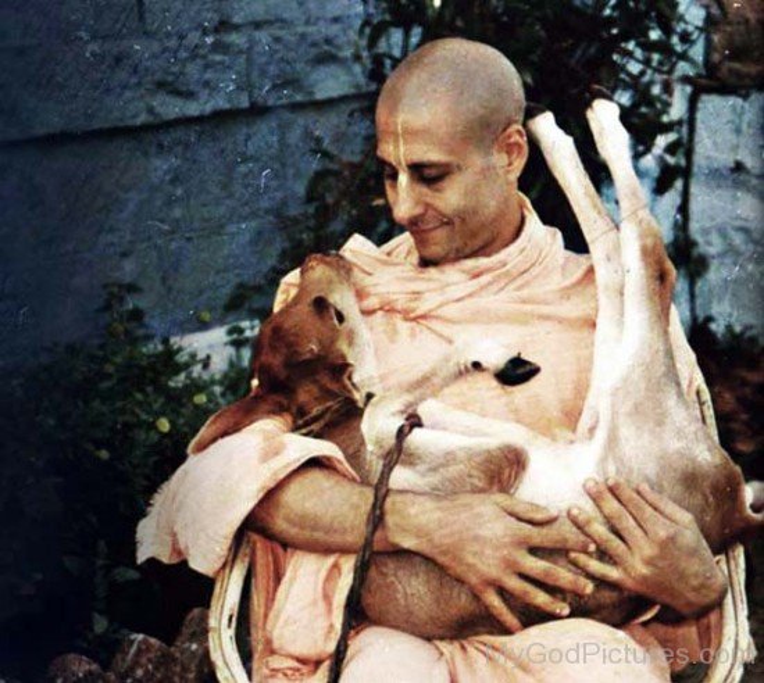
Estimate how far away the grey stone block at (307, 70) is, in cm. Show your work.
Endpoints: (249, 71), (360, 61)
Real size ≈ 27.2 cm
Size in pixels = √((360 − 249)² + (71 − 61)²) = 111 px
Focal length ≈ 2120 px
Depth = focal length × real size ÷ size in pixels = 2120 × 27.2 ÷ 111 = 519.5 cm
